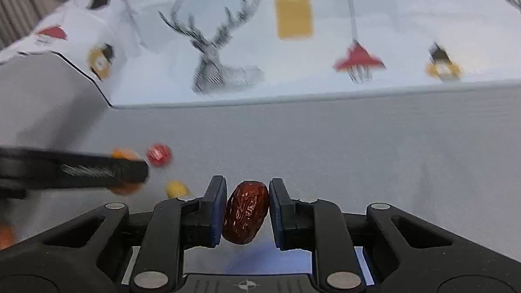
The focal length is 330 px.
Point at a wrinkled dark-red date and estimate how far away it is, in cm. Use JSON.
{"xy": [246, 211], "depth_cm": 13.2}
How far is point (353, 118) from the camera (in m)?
0.419
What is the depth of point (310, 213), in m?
0.099
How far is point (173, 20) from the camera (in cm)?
59.6
